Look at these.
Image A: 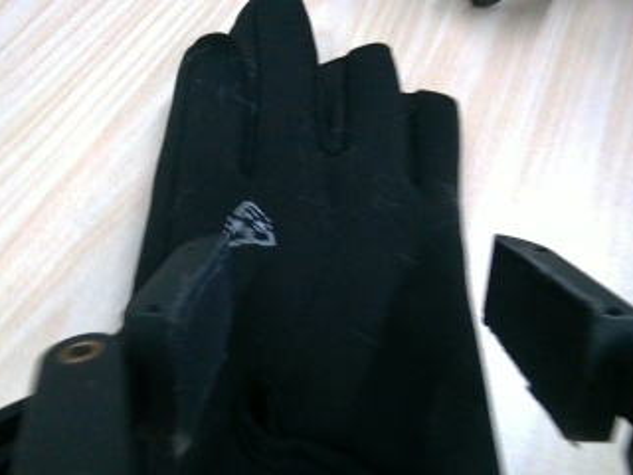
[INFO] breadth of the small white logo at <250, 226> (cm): 1.5
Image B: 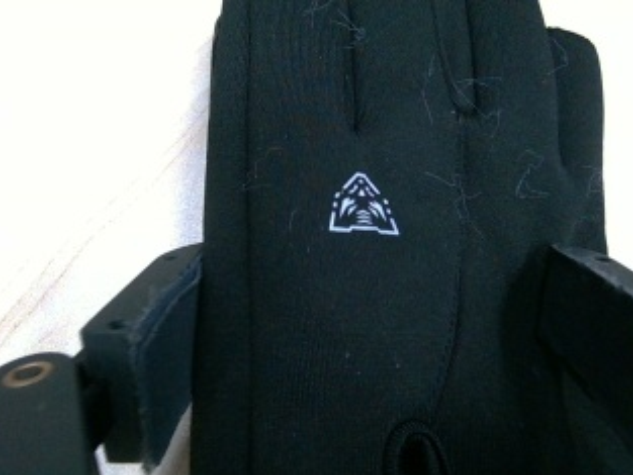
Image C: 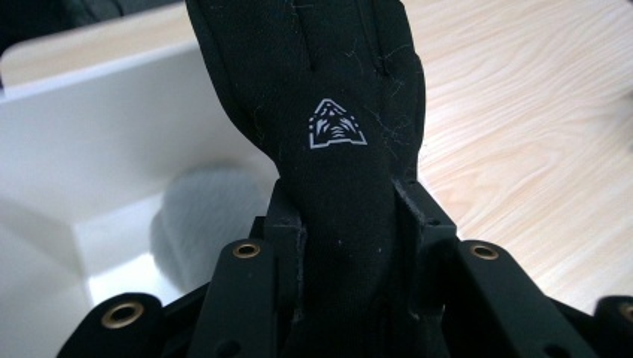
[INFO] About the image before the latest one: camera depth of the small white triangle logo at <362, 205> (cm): 9.1
